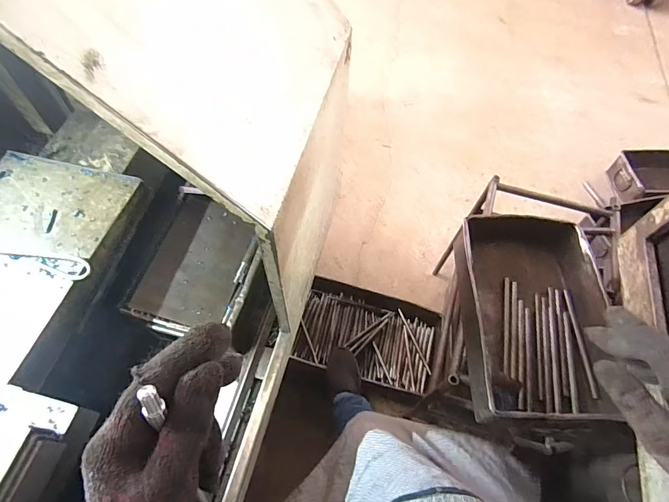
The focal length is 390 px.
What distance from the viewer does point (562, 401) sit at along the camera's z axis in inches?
32.58

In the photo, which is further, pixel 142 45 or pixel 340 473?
pixel 340 473

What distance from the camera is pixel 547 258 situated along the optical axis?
1.035 meters

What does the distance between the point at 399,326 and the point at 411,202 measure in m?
0.772

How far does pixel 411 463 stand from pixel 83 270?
0.616 meters

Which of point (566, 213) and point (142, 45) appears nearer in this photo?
point (142, 45)

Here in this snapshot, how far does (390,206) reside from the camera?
6.572 feet

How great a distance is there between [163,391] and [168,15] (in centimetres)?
36.4

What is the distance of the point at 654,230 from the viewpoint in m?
0.839

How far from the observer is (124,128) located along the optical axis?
1.110 ft

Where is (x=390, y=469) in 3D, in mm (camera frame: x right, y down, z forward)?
(91, 357, 643)

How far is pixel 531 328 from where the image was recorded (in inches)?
36.32

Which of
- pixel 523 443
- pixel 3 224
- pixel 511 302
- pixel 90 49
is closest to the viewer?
pixel 90 49

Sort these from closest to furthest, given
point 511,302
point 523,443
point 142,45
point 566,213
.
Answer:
point 142,45, point 511,302, point 523,443, point 566,213

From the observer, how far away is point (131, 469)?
215mm

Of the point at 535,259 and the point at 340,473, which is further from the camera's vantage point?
the point at 535,259

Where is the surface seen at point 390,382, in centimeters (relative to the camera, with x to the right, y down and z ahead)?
(19.7, 46.1, 138.2)

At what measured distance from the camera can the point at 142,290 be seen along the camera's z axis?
762 mm

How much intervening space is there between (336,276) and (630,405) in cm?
134.3

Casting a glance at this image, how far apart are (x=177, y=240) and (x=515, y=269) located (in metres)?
0.826

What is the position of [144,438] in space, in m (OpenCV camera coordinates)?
(-0.107, 0.105, 0.221)

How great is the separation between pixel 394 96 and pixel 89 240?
2.217m

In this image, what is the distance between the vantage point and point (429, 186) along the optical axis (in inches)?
82.10
